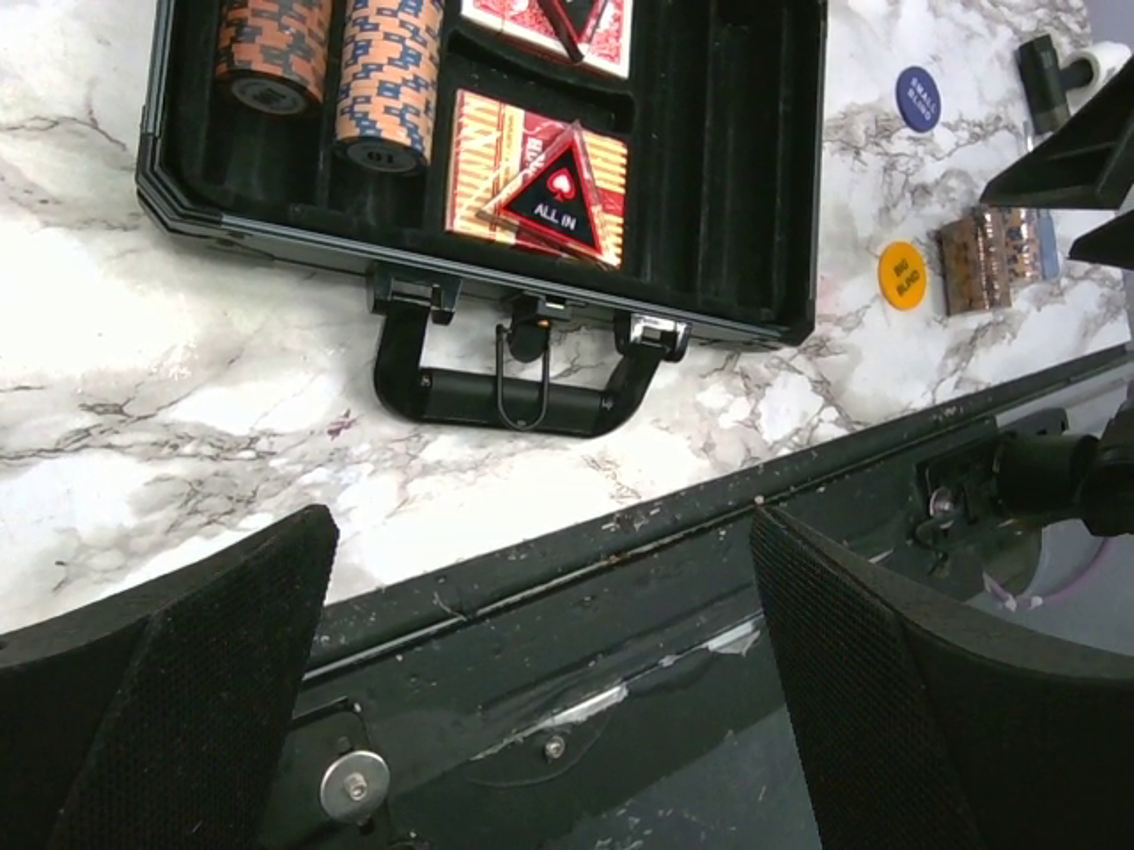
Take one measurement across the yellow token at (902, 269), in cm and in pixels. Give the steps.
Real size ≈ 4.7 cm
Edge pixels: (902, 243), (902, 309)
Size in pixels = 309 - 243 = 66 px
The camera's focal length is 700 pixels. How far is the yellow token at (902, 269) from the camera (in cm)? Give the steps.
Depth = focal length * real size / size in pixels = 700 * 4.7 / 66 = 49.8 cm
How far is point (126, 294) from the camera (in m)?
0.270
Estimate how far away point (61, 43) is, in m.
0.261
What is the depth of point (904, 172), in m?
0.503
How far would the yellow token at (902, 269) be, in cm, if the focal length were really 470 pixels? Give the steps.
Depth = focal length * real size / size in pixels = 470 * 4.7 / 66 = 33.5 cm
